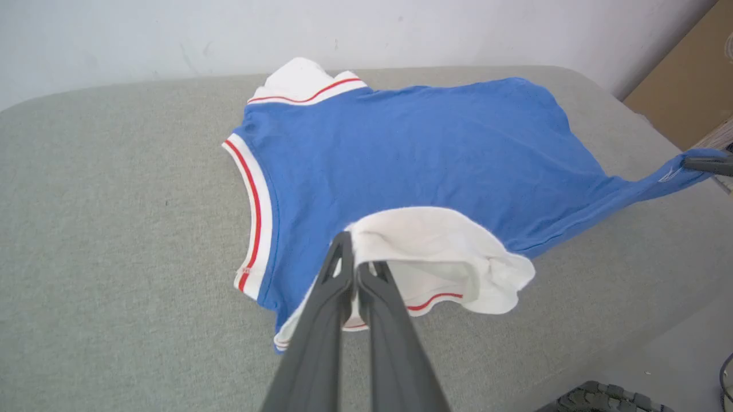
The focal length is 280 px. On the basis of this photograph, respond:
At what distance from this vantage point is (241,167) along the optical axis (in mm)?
281

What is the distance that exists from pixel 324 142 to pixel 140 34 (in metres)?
0.38

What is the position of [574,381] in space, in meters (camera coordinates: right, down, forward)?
(0.200, 0.158, 0.258)

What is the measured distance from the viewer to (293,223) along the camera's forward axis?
0.835 ft

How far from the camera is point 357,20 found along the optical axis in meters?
0.51

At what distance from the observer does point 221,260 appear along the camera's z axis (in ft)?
0.78

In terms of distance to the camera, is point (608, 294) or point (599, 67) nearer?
point (608, 294)

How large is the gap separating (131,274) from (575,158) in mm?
515

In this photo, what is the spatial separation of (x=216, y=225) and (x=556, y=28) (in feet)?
2.75

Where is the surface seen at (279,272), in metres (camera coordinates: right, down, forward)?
(-0.071, 0.045, 0.231)

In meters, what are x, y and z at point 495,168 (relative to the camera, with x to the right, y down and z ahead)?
(0.155, -0.059, 0.334)

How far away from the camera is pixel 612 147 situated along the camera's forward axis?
43.2 cm

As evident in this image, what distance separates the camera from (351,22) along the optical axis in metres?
0.50

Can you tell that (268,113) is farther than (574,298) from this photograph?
Yes

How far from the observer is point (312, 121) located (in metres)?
0.34

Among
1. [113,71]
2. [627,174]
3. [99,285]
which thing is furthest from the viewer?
[113,71]

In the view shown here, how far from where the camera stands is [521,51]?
0.66m

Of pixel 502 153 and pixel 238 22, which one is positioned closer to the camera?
pixel 502 153

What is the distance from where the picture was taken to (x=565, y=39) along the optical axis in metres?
0.67

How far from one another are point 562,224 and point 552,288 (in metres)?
0.07

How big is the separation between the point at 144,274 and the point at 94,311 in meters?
0.04

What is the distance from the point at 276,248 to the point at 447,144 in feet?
0.78

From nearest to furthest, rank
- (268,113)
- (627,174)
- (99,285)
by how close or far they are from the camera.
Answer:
1. (99,285)
2. (268,113)
3. (627,174)
